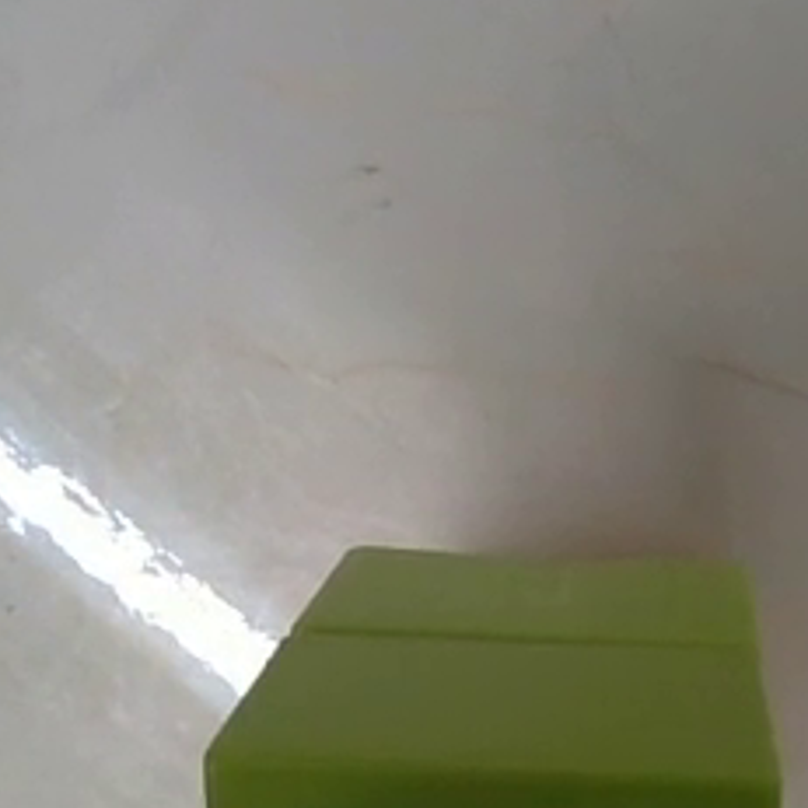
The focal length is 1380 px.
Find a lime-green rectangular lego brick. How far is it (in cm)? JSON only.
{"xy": [386, 592], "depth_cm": 10.8}
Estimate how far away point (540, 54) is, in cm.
13.2
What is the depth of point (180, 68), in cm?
13.8
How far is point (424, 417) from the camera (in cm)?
14.6
